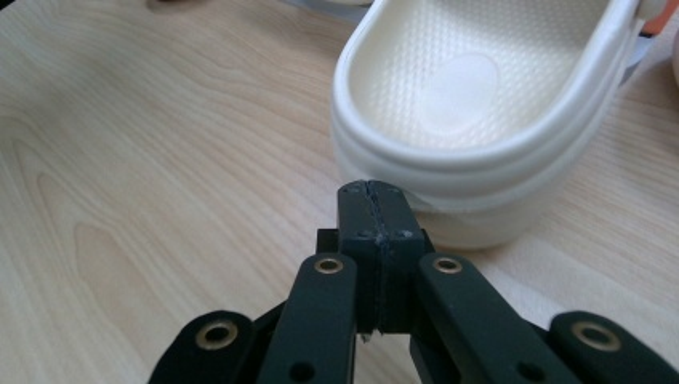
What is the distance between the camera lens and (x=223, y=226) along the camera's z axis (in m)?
0.169

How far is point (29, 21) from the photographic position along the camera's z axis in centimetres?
32.4

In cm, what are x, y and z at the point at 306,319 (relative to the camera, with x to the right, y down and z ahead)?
(-0.5, 2.1, 5.8)

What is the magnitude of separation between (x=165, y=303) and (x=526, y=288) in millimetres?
151

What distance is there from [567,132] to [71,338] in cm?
21.2

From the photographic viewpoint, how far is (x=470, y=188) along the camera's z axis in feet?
0.308

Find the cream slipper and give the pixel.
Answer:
(471, 88)

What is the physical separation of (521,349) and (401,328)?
3.4cm

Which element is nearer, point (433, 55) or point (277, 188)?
point (433, 55)

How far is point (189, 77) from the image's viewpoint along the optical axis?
231 mm

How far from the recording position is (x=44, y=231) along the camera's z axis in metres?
0.194

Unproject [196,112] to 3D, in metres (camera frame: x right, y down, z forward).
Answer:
(-0.087, -0.049, 0.213)

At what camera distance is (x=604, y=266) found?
0.126 m

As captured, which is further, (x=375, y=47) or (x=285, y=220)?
(x=285, y=220)

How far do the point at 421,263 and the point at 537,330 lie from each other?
0.024 m

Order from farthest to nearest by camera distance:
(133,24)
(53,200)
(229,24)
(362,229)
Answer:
(133,24) → (229,24) → (53,200) → (362,229)

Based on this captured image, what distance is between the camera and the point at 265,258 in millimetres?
157

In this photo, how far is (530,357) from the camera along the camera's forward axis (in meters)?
0.049
